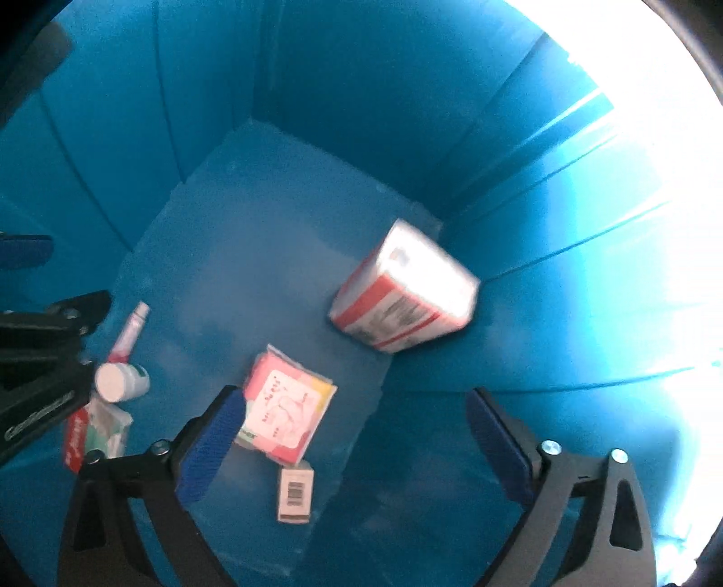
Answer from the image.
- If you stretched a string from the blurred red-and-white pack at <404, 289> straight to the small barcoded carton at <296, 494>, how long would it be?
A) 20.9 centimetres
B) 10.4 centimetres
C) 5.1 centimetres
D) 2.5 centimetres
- A
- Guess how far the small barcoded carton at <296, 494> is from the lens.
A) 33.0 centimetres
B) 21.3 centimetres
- B
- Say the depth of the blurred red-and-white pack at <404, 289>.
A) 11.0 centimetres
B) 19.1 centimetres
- B
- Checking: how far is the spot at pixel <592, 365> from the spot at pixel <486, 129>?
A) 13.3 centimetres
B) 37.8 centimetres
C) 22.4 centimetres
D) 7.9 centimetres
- C
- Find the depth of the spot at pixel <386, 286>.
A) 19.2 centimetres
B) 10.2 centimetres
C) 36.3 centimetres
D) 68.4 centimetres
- A
